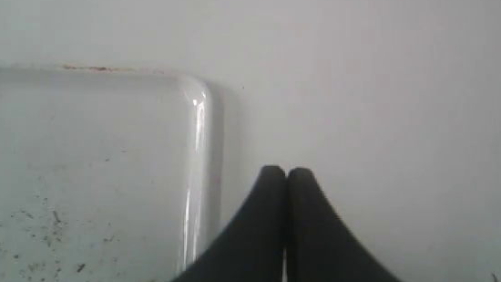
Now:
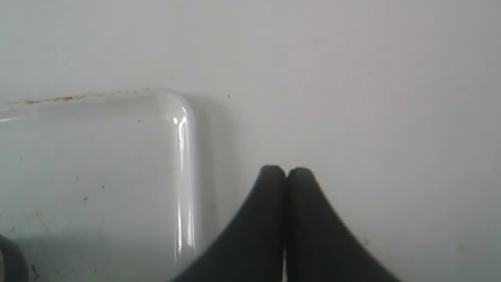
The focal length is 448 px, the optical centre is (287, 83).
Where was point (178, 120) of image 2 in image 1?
[197, 102]
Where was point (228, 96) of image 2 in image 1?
[242, 87]
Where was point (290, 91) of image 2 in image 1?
[298, 91]
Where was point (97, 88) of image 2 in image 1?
[126, 63]
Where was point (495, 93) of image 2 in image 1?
[478, 119]
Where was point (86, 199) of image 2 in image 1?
[107, 160]
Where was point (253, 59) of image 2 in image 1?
[269, 58]
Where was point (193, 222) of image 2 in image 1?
[201, 193]
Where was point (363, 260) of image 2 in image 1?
on the gripper
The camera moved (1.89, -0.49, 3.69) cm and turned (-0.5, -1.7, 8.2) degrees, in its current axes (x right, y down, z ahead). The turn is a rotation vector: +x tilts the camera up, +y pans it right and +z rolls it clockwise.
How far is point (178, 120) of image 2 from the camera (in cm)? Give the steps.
Same point in image 1: (197, 102)
Lens distortion: small
Without the rotation = (197, 102) rotated by (0.5, 1.7, -8.2) degrees = (214, 110)
Disparity in x = 214 - 178 = 36 px
Pixels from centre = 214 - 287 = -73 px
Depth = (focal length × move right - pixels from centre × move ahead) / disparity = (448 × 1.89 - (-73) × 3.69) / 36 = (846.72 - (-269.37)) / 36 = 1116.09 / 36 = 31.0 cm
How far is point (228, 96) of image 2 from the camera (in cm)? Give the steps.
Same point in image 1: (242, 87)
Lens distortion: small
Without the rotation = (242, 87) rotated by (0.5, 1.7, -8.2) degrees = (256, 89)
Disparity in x = 256 - 228 = 28 px
Pixels from centre = 256 - 287 = -31 px
Depth = (focal length × move right - pixels from centre × move ahead) / disparity = (448 × 1.89 - (-31) × 3.69) / 28 = (846.72 - (-114.39)) / 28 = 961.11 / 28 = 34.3 cm
